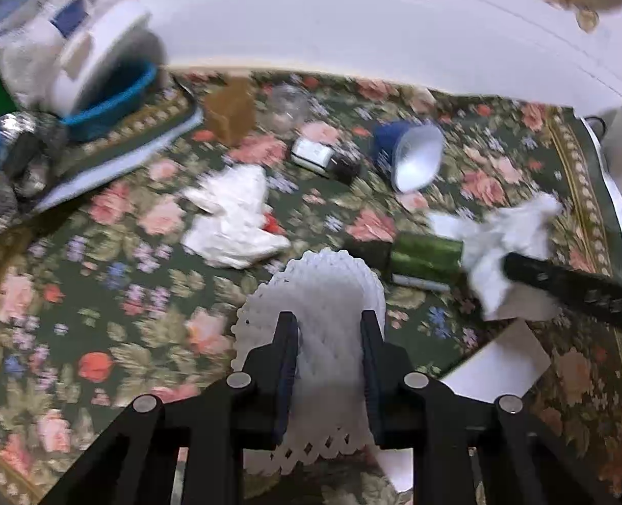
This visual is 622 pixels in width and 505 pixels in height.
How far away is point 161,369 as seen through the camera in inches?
7.09

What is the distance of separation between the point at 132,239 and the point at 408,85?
372 mm

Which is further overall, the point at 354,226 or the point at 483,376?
the point at 354,226

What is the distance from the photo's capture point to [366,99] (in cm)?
38.1

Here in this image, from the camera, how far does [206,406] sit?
6.6 centimetres

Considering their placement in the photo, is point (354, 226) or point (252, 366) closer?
point (252, 366)

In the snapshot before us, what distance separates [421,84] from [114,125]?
1.316 ft

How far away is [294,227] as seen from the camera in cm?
25.6

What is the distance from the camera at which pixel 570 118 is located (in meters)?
0.31

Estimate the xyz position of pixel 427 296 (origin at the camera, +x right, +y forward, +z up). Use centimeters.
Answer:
(8.8, 22.6, -3.4)

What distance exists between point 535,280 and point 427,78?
33.4 centimetres

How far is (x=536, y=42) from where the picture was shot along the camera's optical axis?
0.27 meters

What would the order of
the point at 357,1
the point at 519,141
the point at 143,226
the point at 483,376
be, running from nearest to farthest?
the point at 483,376, the point at 143,226, the point at 357,1, the point at 519,141

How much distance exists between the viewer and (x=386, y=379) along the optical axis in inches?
3.01

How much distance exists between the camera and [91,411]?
0.15m

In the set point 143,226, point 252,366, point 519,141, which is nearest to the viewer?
point 252,366

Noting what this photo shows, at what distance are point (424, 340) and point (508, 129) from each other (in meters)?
0.35

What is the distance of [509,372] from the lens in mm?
174

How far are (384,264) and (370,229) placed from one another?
4.5 cm

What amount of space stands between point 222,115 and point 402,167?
18.9 cm

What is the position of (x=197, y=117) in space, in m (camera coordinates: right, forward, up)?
(-0.139, 0.336, 0.161)

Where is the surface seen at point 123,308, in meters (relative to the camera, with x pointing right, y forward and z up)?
(-0.140, 0.201, -0.042)

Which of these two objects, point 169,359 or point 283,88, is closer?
point 169,359
